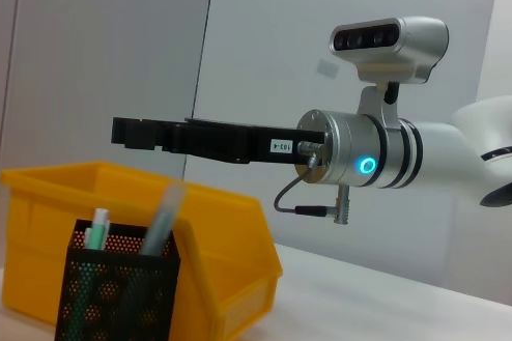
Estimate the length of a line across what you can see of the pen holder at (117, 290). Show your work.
True size ≈ 7.0 cm
Opposite edges: (60, 297), (171, 312)
Size in the image = sqrt((171 - 60)^2 + (312 - 297)^2) = 112 px
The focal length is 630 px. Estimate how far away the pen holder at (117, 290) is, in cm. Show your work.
Distance from the camera = focal length * true size / size in the image = 630 * 7.0 / 112 = 39.4 cm
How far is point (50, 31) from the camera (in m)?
0.65
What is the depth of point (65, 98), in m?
0.69
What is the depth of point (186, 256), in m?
0.46
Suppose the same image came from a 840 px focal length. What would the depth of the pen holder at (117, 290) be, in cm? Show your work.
Distance from the camera = focal length * true size / size in the image = 840 * 7.0 / 112 = 52.5 cm
